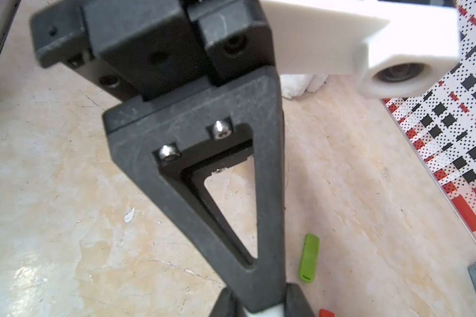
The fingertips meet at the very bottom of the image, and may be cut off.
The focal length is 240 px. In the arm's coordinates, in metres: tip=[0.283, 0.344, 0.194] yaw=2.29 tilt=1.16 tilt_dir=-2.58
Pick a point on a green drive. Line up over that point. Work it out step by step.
Green drive: at (308, 258)
Where the gripper would land: (259, 304)
Offset right in the image: about 0.123 m
Offset up in the image: about 0.085 m
Image right, in the arm's axes = (cos(yaw), sin(yaw)) = (cos(2.29), sin(2.29)) = (-0.659, 0.752)
Image up, in the arm's axes = (-sin(yaw), cos(yaw)) = (-0.752, -0.659)
Move = offset right * image right + offset up * image up = 0.123 * (-0.659, 0.752) + 0.085 * (-0.752, -0.659) = (-0.145, 0.036) m
New position = tip + move = (0.283, 0.344) + (-0.145, 0.036) = (0.138, 0.380) m
Length of the move = sqrt((-0.145)^2 + 0.036^2) = 0.149 m
Lined up before moving (within 0.02 m)? 0.149 >= 0.02, so no
